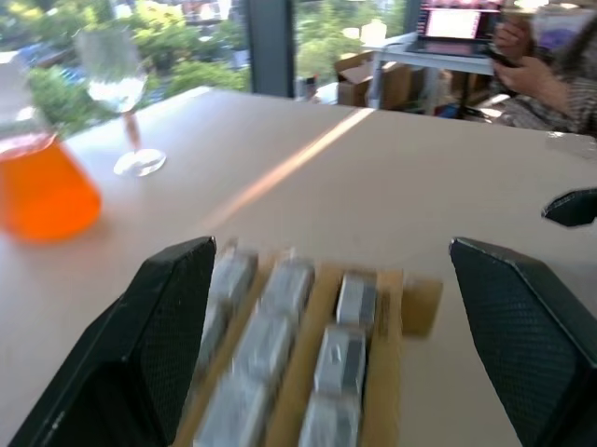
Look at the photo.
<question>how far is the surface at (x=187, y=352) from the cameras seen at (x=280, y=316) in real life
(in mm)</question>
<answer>Somewhere around 147 millimeters.</answer>
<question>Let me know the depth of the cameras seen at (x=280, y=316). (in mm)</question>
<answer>Close to 220 millimeters.</answer>
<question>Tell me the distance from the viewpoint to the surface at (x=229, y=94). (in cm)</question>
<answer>It's roughly 74.9 centimeters from the lens.</answer>
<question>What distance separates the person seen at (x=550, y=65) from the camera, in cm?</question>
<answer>Depth: 95.1 centimeters.</answer>
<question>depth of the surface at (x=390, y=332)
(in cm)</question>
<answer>22.2 centimeters from the camera.</answer>
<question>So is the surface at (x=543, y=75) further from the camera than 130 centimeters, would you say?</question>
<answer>no</answer>
